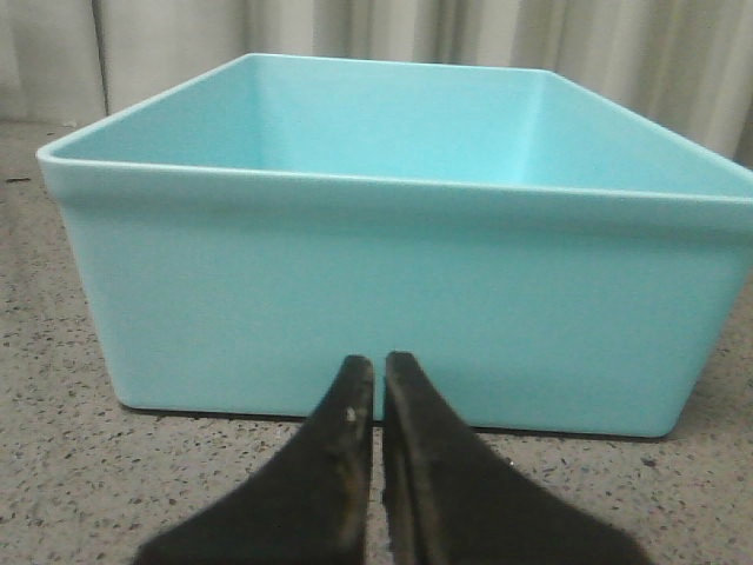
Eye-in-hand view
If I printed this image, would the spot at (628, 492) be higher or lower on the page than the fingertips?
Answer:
lower
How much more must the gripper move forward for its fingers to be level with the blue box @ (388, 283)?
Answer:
3.2 inches
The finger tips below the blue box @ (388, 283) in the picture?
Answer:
yes
